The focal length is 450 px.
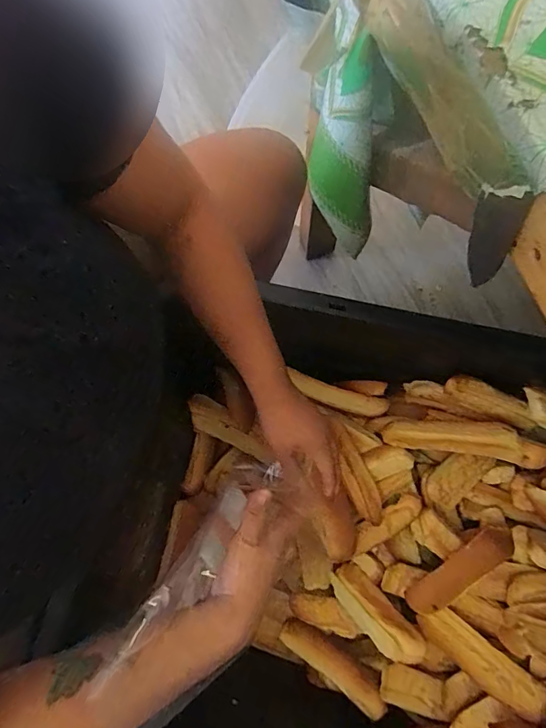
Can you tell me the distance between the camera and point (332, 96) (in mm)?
394

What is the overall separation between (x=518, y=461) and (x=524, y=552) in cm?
10.2

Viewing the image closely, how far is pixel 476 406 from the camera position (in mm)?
533

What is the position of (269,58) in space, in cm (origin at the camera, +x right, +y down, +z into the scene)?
(-0.8, -65.7, 97.2)

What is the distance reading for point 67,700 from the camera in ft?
0.980

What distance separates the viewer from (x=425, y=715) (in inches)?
19.92

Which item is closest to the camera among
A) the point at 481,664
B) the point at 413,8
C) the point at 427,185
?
the point at 413,8

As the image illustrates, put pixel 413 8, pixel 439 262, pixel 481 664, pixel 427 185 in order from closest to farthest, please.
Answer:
pixel 413 8, pixel 427 185, pixel 481 664, pixel 439 262

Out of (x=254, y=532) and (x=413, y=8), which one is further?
(x=254, y=532)

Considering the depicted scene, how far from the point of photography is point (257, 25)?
3.299ft

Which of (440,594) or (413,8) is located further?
(440,594)

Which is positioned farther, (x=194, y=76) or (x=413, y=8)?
(x=194, y=76)

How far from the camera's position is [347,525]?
596 millimetres

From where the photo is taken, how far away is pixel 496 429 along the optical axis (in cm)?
52.0

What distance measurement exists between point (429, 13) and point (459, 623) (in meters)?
0.574

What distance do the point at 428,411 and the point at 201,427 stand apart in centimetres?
29.7

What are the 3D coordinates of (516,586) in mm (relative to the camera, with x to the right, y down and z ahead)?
(263, 240, 487)

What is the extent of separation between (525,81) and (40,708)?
477 mm

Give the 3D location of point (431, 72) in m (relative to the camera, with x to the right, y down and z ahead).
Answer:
(0.101, -0.186, 0.289)

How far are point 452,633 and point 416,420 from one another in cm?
24.2

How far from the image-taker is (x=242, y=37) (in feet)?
3.309

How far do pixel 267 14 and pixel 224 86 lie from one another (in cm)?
17.6

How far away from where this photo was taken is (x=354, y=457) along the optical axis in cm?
58.0
